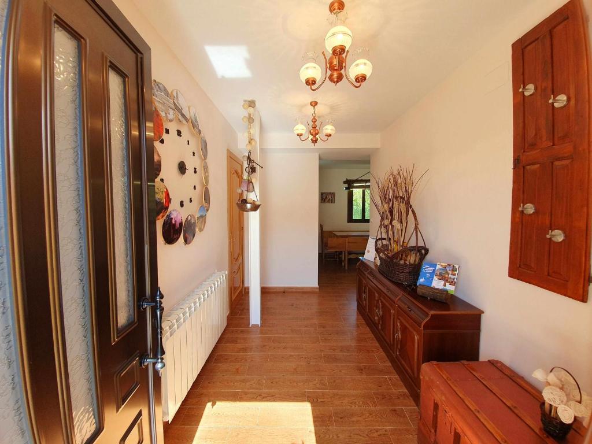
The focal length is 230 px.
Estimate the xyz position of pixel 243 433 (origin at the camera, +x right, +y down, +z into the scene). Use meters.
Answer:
(-0.36, 1.46, 1.57)

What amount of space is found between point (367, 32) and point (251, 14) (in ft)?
2.53

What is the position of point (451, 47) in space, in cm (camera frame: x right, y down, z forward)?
(116, -130, 170)

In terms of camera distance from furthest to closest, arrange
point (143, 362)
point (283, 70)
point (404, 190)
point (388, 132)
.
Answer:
point (388, 132) → point (404, 190) → point (283, 70) → point (143, 362)

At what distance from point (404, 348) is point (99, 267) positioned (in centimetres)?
219

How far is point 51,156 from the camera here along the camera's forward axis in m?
0.58

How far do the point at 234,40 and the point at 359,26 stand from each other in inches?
34.3

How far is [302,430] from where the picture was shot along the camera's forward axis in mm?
1589

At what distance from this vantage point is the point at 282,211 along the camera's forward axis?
4160mm

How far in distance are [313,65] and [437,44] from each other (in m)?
1.01

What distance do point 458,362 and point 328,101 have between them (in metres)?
2.62

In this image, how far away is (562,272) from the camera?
1149 millimetres

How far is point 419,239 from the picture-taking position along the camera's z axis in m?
2.58

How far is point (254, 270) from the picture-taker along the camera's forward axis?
292cm

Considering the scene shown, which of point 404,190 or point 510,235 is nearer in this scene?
point 510,235

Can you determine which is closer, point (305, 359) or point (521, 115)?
point (521, 115)

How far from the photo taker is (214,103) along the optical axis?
2633mm

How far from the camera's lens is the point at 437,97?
2.24 meters

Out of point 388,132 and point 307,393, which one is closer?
point 307,393

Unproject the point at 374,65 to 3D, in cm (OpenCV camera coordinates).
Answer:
(66, -132, 192)

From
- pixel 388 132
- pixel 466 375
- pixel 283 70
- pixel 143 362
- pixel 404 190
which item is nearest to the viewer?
pixel 143 362

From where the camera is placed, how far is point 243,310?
341 centimetres

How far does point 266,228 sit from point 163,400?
2925 millimetres
